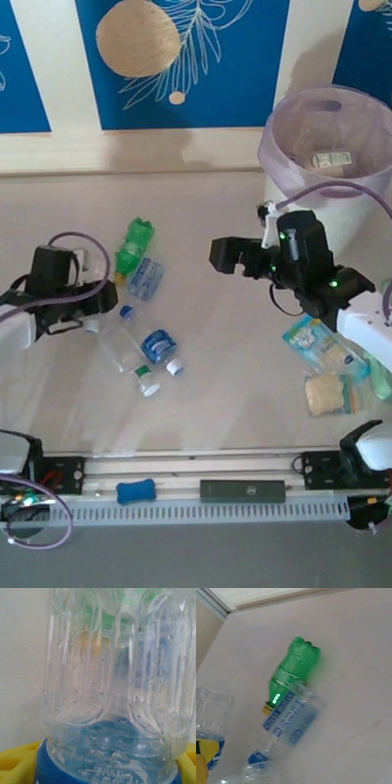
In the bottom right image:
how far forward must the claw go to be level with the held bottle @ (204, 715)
8.5in forward.
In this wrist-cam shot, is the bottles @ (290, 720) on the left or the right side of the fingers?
Left, I think.
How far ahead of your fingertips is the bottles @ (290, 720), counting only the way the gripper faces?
Approximately 8.2in.
